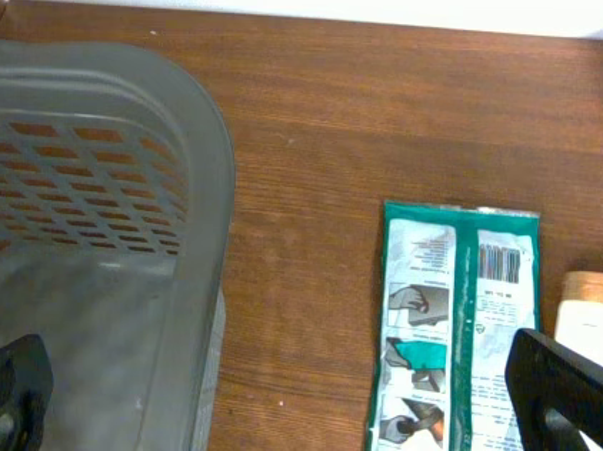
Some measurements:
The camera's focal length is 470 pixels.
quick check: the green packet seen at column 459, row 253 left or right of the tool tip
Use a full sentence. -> The lateral correction needed for the green packet seen at column 459, row 253 is to the right.
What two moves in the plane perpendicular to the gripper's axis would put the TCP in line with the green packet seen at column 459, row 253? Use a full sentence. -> The in-plane displacement from the gripper axis to the green packet seen at column 459, row 253 amounts to 16.2 centimeters to the right and 16.2 centimeters down.
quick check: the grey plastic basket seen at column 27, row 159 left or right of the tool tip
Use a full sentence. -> The lateral correction needed for the grey plastic basket seen at column 27, row 159 is to the left.
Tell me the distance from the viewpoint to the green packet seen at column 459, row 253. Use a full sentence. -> In camera coordinates, the green packet seen at column 459, row 253 has a depth of 42.4 centimeters.
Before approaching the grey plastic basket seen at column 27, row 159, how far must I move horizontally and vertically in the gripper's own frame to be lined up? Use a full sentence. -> In the gripper's frame, pointing the fingers straight at the grey plastic basket seen at column 27, row 159 calls for a shift of 14.7 centimeters to the left and 2.6 centimeters down.
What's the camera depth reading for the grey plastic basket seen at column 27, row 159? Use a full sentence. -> The distance from the camera to the grey plastic basket seen at column 27, row 159 comes out to 26.7 centimeters.
